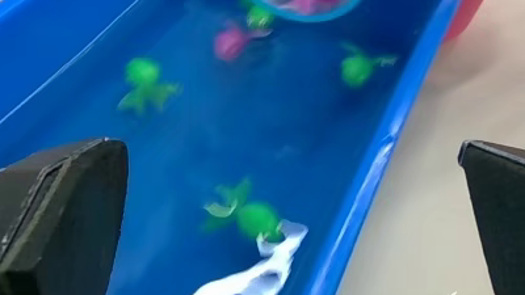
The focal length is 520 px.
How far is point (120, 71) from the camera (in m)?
0.301
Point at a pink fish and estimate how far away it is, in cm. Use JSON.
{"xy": [231, 39], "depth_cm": 32.6}
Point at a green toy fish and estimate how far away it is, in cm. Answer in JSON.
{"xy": [141, 72], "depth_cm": 28.8}
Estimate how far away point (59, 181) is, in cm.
6.9
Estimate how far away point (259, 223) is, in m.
0.243
